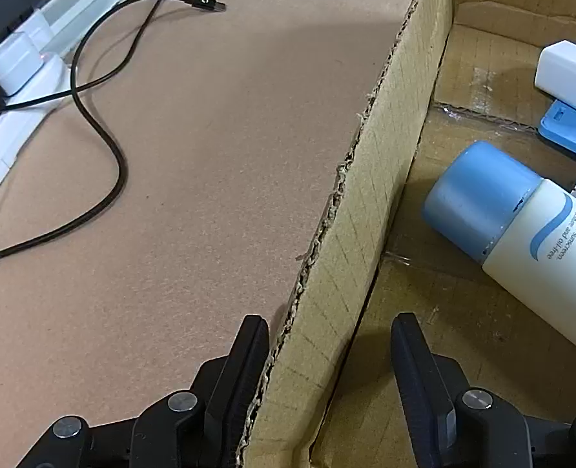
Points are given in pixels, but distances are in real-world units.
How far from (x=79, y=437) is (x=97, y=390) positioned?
0.280ft

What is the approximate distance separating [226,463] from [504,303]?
10.7cm

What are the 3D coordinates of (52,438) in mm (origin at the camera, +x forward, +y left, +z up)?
(63, 50, -42)

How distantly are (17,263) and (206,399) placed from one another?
0.161 meters

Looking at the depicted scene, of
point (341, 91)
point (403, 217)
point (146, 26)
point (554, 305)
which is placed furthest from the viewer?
point (146, 26)

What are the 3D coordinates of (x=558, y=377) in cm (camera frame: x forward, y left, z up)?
(10.7, -9.1, -5.1)

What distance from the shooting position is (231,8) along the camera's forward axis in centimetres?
24.9

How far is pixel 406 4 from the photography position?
0.223 m

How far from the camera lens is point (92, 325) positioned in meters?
0.153

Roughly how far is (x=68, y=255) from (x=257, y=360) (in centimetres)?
12.8

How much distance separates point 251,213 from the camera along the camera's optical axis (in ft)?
0.542

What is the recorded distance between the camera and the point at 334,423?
0.117m

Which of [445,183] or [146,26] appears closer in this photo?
[445,183]

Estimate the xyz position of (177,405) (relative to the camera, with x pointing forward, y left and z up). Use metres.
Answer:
(0.076, 0.024, -0.036)

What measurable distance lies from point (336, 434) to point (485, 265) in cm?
7.4

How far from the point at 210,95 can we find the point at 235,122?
2.9cm

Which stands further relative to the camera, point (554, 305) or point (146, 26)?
point (146, 26)

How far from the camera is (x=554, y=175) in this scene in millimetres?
141

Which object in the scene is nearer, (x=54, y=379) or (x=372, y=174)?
(x=372, y=174)

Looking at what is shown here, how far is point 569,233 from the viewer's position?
103mm

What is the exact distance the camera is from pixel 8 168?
0.211m

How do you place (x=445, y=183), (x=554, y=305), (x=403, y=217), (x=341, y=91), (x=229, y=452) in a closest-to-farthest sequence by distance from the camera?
(x=229, y=452), (x=554, y=305), (x=445, y=183), (x=403, y=217), (x=341, y=91)

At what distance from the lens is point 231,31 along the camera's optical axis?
233mm
